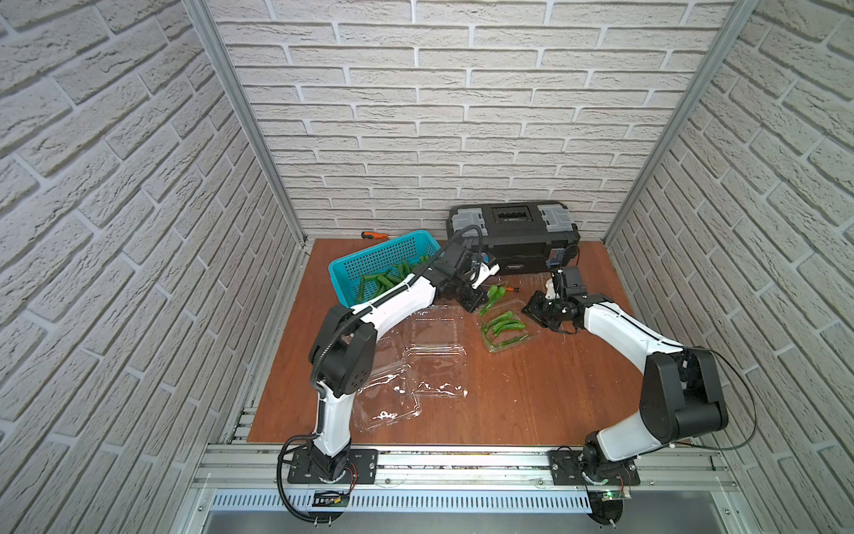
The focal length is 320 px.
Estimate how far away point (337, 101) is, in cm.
88.2
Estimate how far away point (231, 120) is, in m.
0.85
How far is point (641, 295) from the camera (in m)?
1.07
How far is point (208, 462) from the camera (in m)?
0.78
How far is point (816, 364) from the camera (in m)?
0.57
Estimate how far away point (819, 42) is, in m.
0.57
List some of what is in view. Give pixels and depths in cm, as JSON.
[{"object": "aluminium base rail", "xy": [406, 480], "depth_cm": 74.3}]
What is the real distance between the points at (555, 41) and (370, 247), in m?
0.75
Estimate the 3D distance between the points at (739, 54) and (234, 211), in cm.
128.3
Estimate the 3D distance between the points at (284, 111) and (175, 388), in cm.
74.0
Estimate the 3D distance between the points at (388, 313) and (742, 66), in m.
0.95
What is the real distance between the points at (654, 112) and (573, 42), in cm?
32.7
